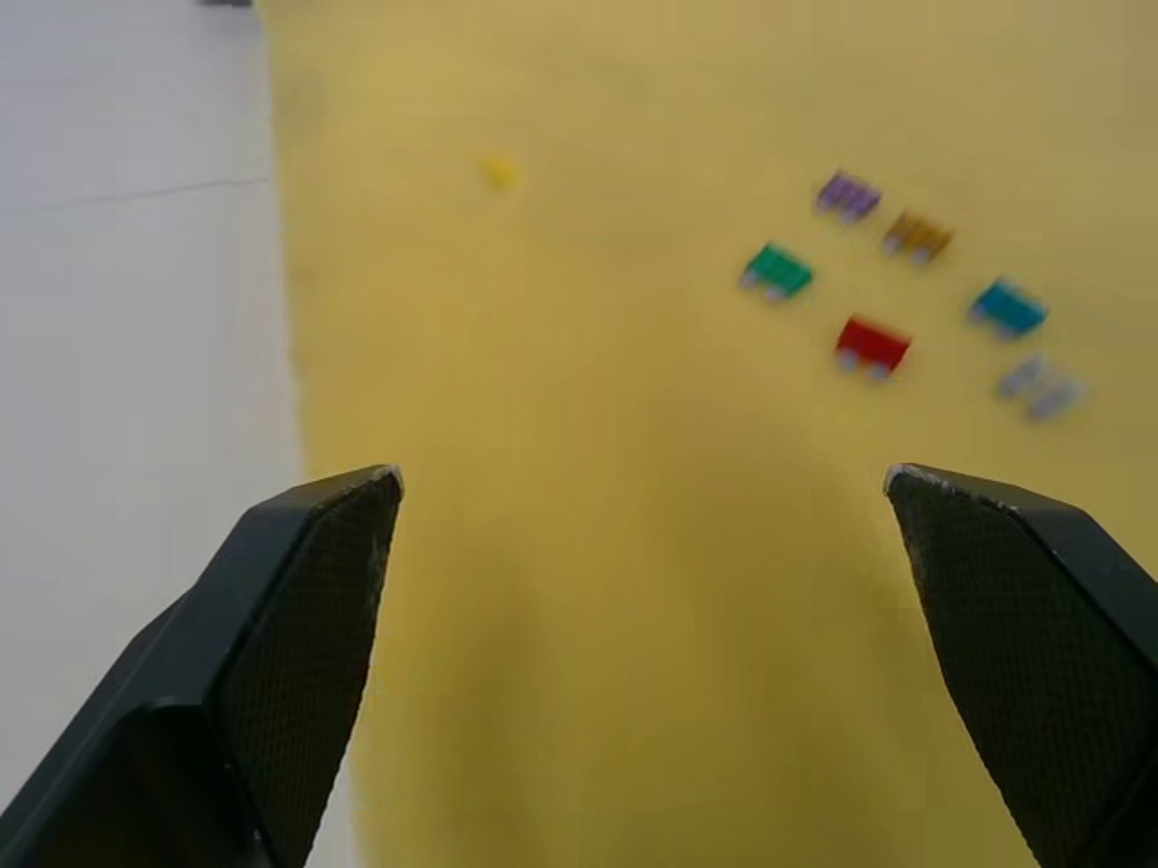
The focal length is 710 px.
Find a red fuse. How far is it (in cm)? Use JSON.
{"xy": [865, 344], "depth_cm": 20.4}
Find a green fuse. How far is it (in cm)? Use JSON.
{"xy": [773, 270], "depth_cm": 22.4}
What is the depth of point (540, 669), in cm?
12.1
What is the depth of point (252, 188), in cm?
26.3
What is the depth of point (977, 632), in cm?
8.0
